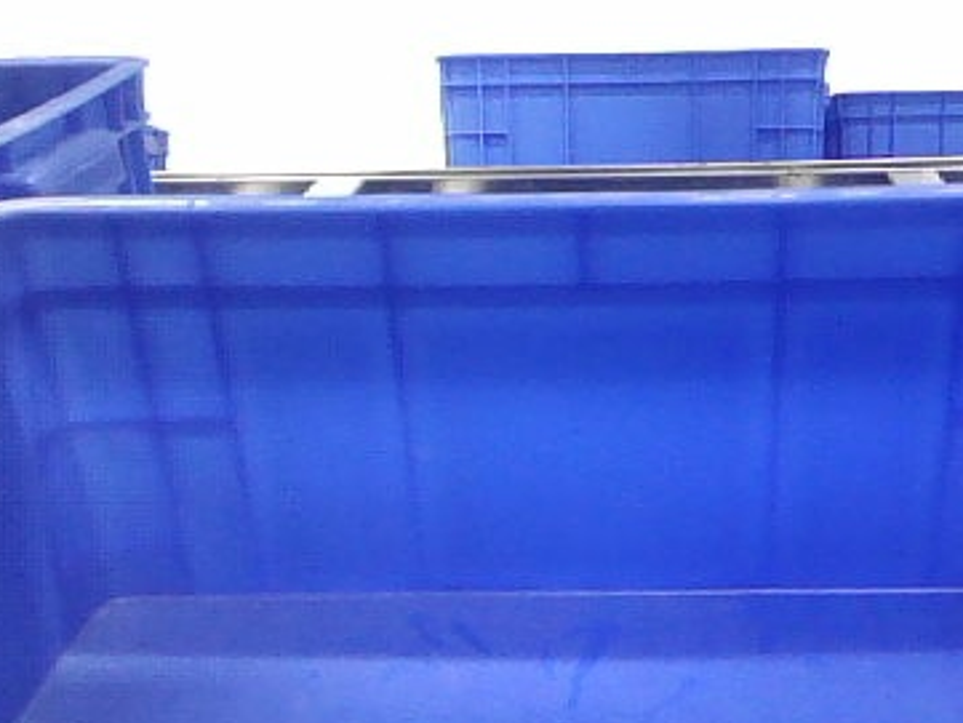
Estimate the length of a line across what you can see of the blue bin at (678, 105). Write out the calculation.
Real size ≈ 41.8 cm
Edges: (444, 111), (823, 104)
Size in the image = √((823 − 444)² + (111 − 104)²) = 379 px
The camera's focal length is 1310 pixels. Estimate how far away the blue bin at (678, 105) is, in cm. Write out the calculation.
Distance from the camera = focal length × real size / size in the image = 1310 × 41.8 / 379 = 144.5 cm
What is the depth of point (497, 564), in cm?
52.0
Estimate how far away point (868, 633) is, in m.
0.500
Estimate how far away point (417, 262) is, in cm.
46.2
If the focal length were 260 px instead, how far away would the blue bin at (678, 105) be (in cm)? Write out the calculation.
Distance from the camera = focal length × real size / size in the image = 260 × 41.8 / 379 = 28.7 cm
